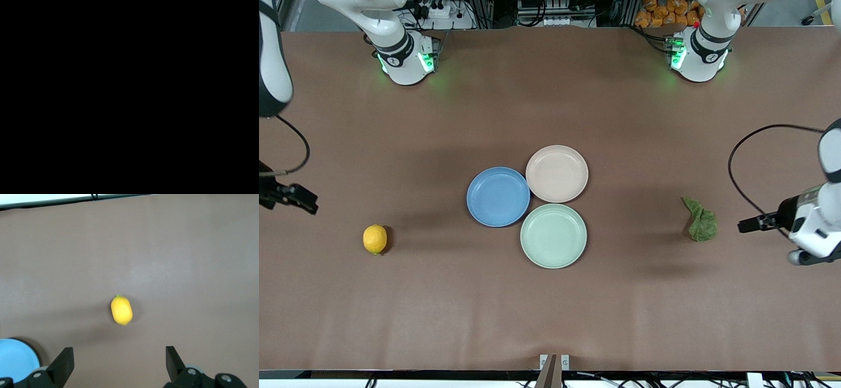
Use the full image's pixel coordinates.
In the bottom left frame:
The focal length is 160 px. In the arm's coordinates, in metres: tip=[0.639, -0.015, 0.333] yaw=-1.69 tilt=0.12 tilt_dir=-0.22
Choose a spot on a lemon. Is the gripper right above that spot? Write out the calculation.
Lemon: at (121, 310)
Spot straight below the gripper: (124, 313)
Error right in the picture ≈ -0.008 m
Error up in the picture ≈ 0.010 m
Picture right, in the arm's axes = (cos(yaw), sin(yaw)) = (cos(-1.69), sin(-1.69)) = (-0.119, -0.993)
Picture up, in the arm's axes = (-sin(yaw), cos(yaw)) = (0.993, -0.119)
Move = error right · picture right + error up · picture up = -0.008 · (-0.119, -0.993) + 0.010 · (0.993, -0.119) = (0.011, 0.007) m
Goal = tip + move = (0.639, -0.015) + (0.011, 0.007) = (0.650, -0.008) m
Length of the move = √(0.011² + 0.007²) = 0.013 m
Lined up (within 0.02 m)? 0.013 < 0.02, so yes
